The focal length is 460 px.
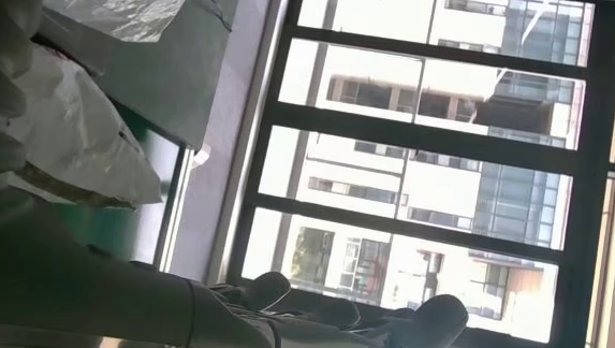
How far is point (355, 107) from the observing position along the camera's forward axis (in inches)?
105.31

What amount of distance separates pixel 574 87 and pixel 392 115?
0.960 m

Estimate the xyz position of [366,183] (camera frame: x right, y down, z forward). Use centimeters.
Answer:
(33.2, 5.2, 255.4)

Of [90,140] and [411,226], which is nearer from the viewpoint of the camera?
[90,140]

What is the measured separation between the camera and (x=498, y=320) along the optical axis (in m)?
2.176

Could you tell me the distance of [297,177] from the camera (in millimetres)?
2684

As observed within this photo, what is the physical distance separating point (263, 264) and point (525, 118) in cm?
163.1

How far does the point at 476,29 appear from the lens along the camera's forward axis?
255.7 cm

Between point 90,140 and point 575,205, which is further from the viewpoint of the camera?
point 575,205

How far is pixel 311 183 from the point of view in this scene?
265.1cm

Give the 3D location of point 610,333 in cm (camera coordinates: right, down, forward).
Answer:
(139.9, 73.6, 199.5)

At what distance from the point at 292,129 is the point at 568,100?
1.513 metres

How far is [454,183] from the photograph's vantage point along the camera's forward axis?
7.890 ft

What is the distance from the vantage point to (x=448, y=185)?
7.912ft

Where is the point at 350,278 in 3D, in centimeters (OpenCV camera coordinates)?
(23.5, 56.4, 245.9)

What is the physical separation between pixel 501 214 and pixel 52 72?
226.4cm

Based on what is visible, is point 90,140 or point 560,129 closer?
point 90,140

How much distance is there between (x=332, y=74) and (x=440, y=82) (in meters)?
0.636

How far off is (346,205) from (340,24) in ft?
3.660

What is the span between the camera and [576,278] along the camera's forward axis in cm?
210.7

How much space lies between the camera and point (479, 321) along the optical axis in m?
2.203
